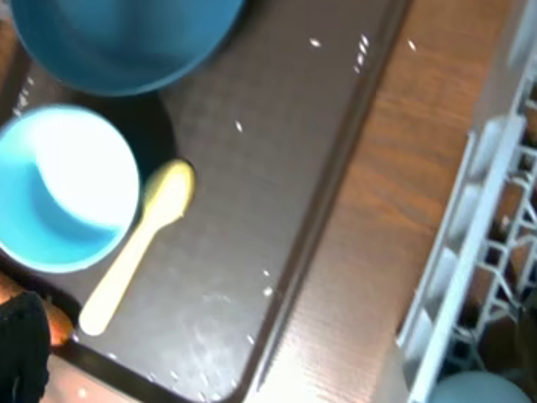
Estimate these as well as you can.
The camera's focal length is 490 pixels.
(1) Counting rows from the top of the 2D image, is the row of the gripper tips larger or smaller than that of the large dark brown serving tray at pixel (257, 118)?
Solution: The row number is larger for the gripper tips.
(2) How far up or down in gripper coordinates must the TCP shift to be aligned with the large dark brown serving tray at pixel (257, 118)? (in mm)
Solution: The gripper's vertical error to the large dark brown serving tray at pixel (257, 118), expressed in its own frame, is 63 mm down.
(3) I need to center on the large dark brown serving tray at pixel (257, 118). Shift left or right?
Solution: Confirmed: left.
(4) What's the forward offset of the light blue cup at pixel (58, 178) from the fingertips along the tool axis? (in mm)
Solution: About 283 mm along the axis.
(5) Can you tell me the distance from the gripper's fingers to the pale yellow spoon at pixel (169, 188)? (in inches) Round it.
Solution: The pale yellow spoon at pixel (169, 188) is 12 in away.
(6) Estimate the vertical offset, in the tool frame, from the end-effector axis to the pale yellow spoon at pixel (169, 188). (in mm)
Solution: The up/down move of the end effector in its own frame that lines it up with the pale yellow spoon at pixel (169, 188) is 115 mm down.
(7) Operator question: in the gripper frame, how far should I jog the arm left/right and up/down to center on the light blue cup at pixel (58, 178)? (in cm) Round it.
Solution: To line the gripper up with the light blue cup at pixel (58, 178) in its own frame, it should move 18 cm to the left and 11 cm down.
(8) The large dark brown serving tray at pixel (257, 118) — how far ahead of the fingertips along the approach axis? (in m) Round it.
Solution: 0.29 m.
